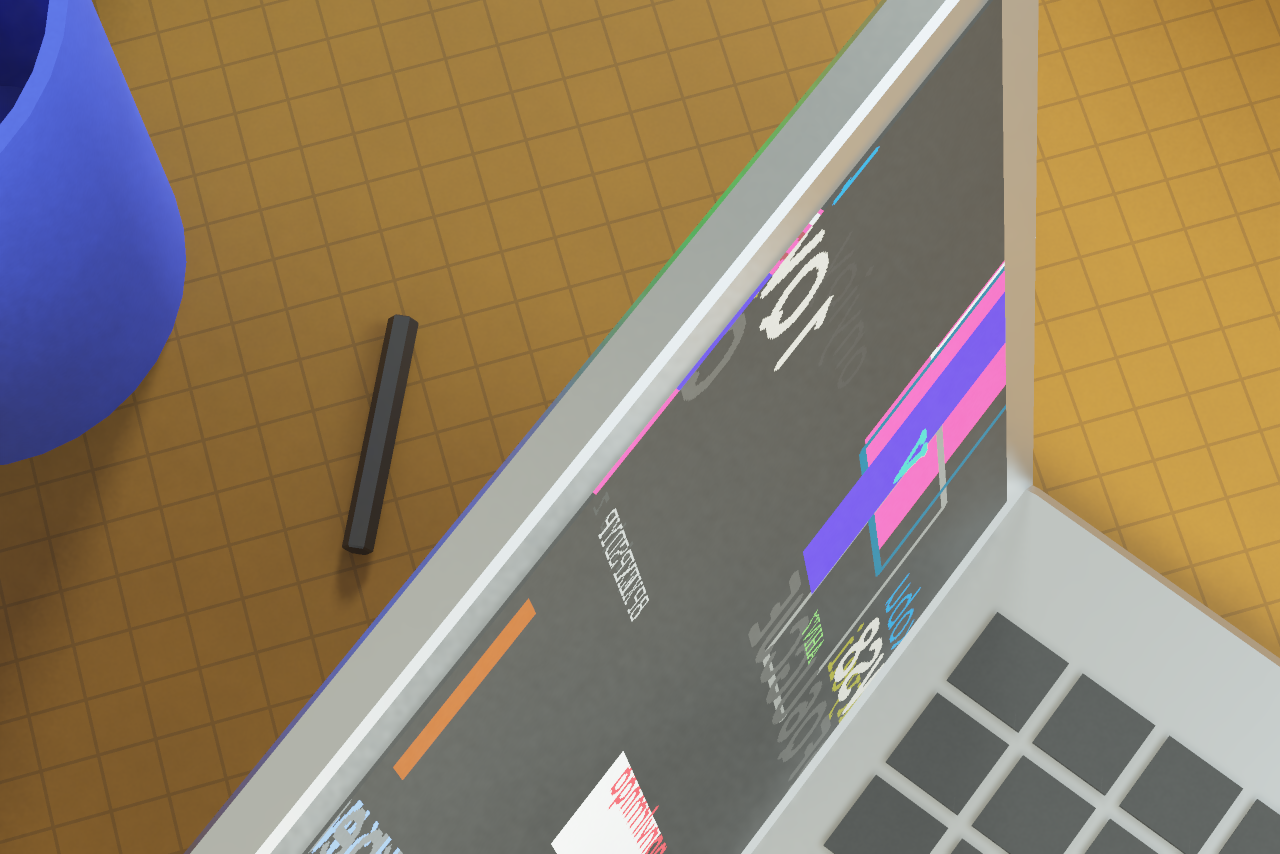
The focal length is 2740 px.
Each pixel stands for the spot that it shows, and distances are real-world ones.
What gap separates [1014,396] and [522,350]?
0.110 meters

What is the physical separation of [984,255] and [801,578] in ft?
0.186

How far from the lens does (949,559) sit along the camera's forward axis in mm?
490

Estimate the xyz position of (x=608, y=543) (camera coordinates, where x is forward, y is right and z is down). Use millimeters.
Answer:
(337, -4, 14)

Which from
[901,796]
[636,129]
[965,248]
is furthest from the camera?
[636,129]

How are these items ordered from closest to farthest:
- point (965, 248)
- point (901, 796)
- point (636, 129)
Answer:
1. point (965, 248)
2. point (901, 796)
3. point (636, 129)

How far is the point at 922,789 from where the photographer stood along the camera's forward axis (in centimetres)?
49.4

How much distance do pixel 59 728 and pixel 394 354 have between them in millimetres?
94

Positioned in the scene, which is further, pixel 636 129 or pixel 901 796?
pixel 636 129

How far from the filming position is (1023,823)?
0.491 meters

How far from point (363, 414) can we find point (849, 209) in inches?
8.06

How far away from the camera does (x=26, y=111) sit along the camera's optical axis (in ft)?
1.396

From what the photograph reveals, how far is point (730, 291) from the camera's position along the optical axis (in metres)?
0.326

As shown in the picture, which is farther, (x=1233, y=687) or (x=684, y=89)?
(x=684, y=89)

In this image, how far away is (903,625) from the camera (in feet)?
1.604

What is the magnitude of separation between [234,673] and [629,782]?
13.5 centimetres

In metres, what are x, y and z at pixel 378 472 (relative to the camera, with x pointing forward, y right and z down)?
(0.521, -0.050, 0.009)

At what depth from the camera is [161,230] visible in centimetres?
51.4

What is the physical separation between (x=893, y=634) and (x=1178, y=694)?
56mm

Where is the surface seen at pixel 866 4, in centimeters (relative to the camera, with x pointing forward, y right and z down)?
(55.7, 4.6, -8.6)

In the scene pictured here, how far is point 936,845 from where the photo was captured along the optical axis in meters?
0.491

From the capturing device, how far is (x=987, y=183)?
385 millimetres
